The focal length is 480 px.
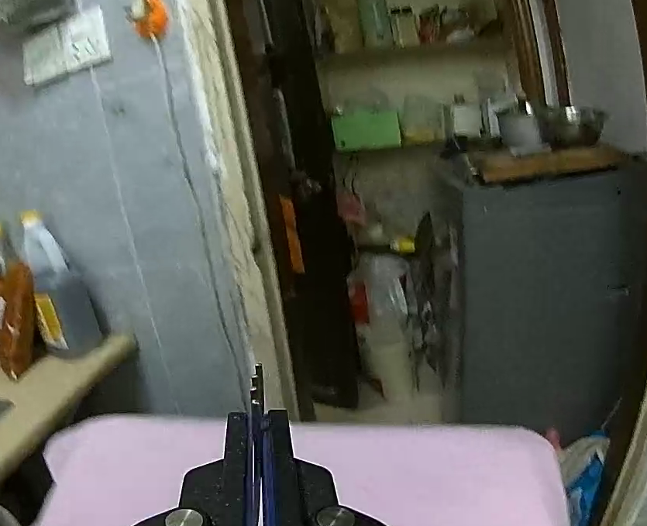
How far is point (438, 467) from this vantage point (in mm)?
401

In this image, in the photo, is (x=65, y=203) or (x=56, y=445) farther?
(x=65, y=203)

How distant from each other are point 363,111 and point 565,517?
158.6 centimetres

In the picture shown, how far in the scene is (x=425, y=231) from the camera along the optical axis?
161.7 cm

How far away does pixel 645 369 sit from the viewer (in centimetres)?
71.8

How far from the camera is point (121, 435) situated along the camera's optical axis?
0.444m

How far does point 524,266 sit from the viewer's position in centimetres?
99.2

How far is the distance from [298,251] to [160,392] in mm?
779

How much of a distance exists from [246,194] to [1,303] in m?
0.445

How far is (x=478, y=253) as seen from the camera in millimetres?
994

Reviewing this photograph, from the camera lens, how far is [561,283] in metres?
0.995

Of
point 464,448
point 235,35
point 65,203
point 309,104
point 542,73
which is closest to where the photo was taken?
point 464,448

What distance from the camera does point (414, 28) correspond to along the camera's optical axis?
170.3cm

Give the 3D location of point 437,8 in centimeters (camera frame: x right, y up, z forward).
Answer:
(48.7, 101.1, 167.8)

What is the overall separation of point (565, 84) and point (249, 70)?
4.215 feet

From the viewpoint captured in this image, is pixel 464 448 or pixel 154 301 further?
pixel 154 301

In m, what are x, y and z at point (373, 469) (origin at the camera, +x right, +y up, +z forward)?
(0.050, -0.188, 0.409)

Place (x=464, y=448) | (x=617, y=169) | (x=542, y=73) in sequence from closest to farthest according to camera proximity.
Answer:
(x=464, y=448), (x=617, y=169), (x=542, y=73)

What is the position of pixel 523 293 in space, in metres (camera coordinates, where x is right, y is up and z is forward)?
(0.455, -0.061, 1.013)

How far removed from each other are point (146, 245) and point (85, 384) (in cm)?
23.9

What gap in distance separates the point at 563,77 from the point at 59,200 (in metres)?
1.601

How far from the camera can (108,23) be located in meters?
0.599
